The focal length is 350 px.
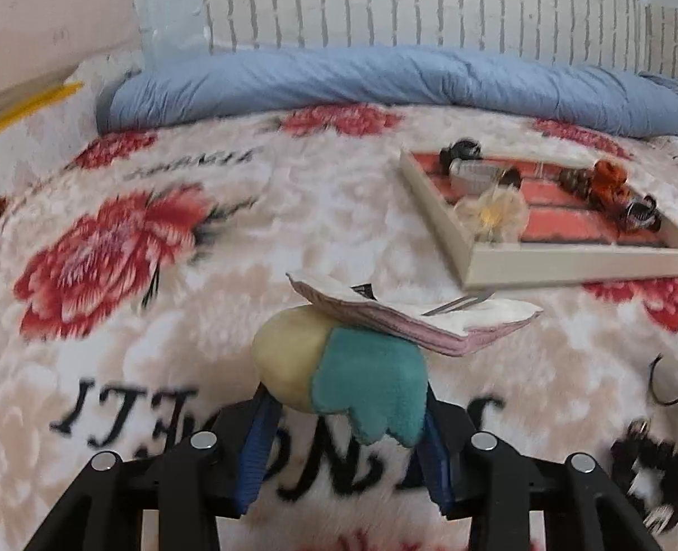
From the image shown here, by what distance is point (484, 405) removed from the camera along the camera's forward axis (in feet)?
0.551

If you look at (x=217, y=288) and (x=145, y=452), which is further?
(x=217, y=288)

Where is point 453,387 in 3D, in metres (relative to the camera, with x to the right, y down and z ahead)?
(0.064, 0.062, 0.179)

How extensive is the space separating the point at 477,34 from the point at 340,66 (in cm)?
66.5

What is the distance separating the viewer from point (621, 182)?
0.324 meters

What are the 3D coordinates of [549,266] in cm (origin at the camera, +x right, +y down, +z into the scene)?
(15.7, -0.8, 22.4)

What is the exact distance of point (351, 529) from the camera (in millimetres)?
121

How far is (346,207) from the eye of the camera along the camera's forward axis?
341 millimetres

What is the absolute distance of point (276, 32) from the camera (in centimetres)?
97.7

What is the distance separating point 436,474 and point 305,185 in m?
0.360

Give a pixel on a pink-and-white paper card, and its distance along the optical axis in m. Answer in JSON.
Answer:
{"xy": [416, 315], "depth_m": 0.098}

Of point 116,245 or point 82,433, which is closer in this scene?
point 82,433

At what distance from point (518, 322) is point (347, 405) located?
9.0cm

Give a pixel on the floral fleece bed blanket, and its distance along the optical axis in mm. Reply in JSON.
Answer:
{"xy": [119, 248], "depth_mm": 302}

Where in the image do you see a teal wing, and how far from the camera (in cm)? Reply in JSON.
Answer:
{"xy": [343, 371], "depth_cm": 8.7}

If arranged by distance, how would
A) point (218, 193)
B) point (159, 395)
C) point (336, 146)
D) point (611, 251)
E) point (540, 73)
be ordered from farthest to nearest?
point (540, 73) → point (336, 146) → point (218, 193) → point (611, 251) → point (159, 395)

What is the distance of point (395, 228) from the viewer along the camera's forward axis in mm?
303

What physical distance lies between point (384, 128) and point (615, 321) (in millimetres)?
511

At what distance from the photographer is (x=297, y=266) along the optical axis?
0.268m

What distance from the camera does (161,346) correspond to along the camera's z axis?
20.8 centimetres
